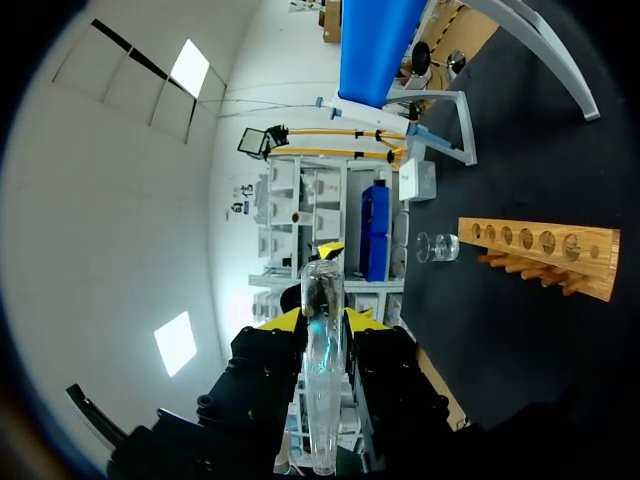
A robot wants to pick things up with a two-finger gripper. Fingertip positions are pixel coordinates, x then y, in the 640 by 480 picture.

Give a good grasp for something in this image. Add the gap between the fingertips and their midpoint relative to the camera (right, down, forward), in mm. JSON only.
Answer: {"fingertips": [[432, 266], [433, 228]], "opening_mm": 83, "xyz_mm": [236, 28, 413]}

